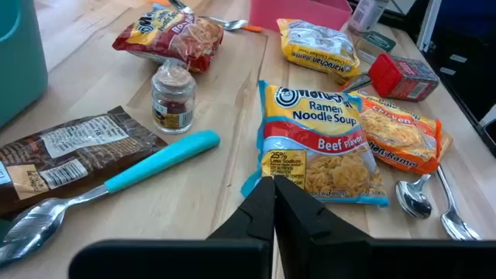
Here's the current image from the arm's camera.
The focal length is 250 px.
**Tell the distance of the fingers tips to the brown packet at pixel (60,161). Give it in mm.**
168

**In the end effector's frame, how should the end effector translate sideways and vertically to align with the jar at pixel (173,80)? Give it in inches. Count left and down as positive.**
[3.1, -1.2]

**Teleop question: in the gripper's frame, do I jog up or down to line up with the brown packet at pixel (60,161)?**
down

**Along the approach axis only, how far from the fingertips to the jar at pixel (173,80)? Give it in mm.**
126

